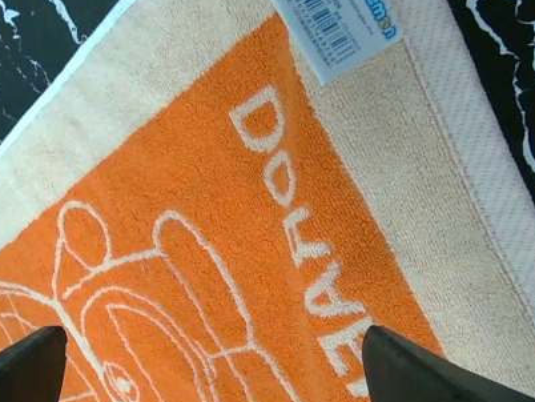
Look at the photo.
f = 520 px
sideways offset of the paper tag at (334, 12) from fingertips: right: 1.6 inches
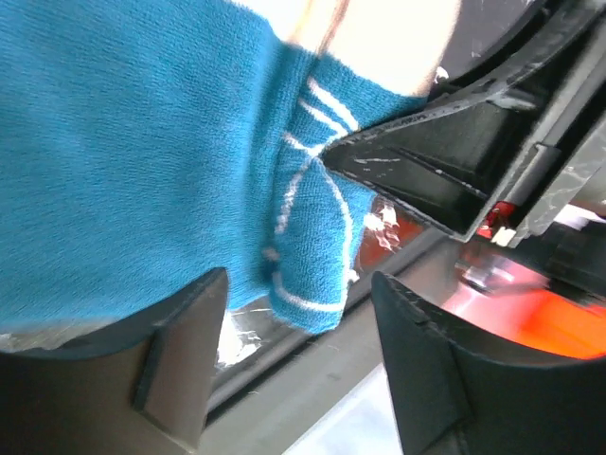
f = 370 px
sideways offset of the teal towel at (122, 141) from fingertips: left: 2.6 inches
